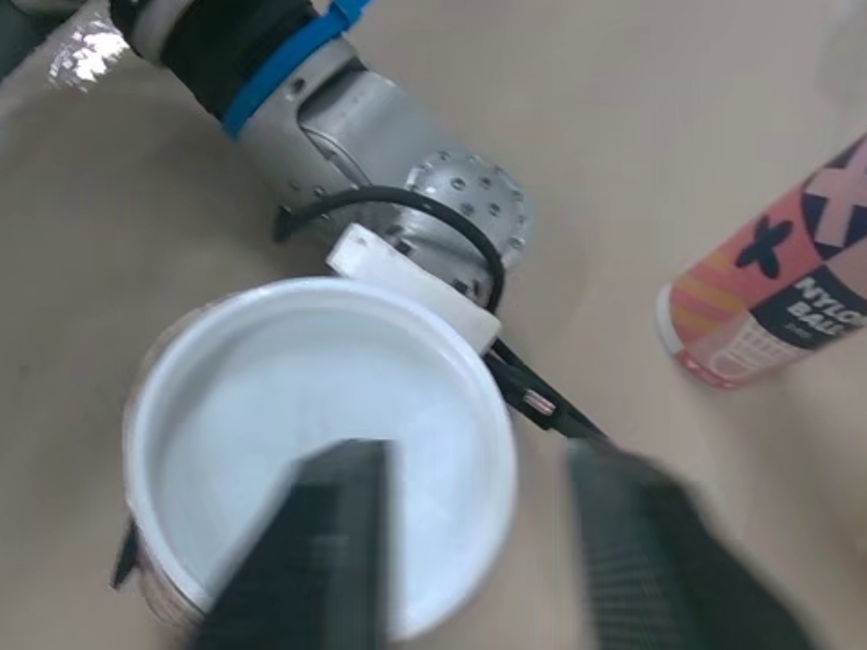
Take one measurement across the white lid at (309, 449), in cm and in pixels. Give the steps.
Actual size ≈ 6.9 cm
Edge pixels: (129, 421), (515, 481)
Size in the image = sqrt((515 - 129)^2 + (481 - 421)^2) = 391 px
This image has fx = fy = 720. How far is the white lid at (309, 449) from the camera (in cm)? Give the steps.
Distance from the camera = focal length * actual size / size in the image = 720 * 6.9 / 391 = 12.7 cm
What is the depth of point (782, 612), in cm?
6.5
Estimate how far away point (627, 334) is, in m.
0.34
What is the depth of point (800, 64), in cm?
46.3
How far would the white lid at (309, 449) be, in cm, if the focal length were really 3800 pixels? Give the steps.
Distance from the camera = focal length * actual size / size in the image = 3800 * 6.9 / 391 = 67.1 cm
